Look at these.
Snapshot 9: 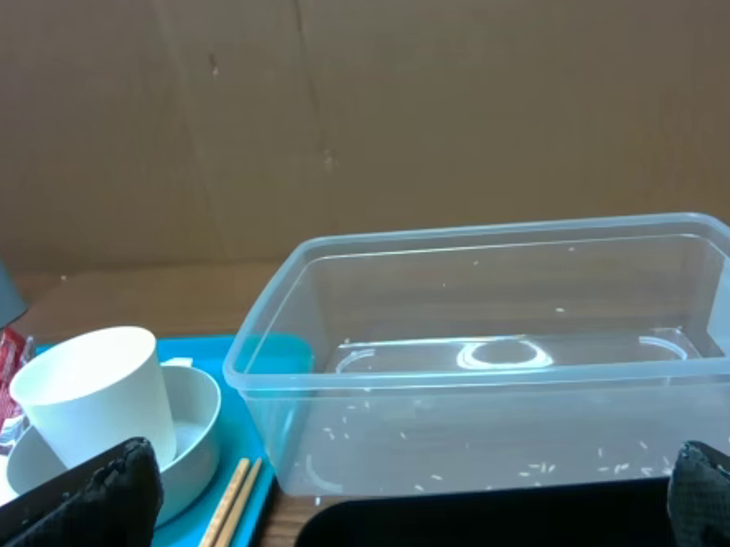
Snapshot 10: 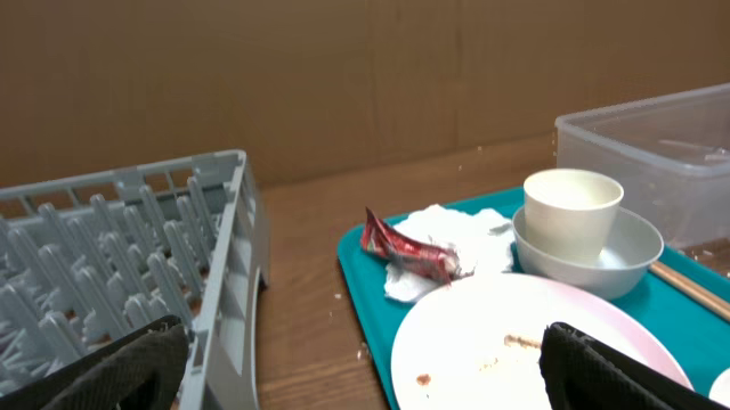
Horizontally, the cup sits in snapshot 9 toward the left.
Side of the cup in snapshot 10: right.
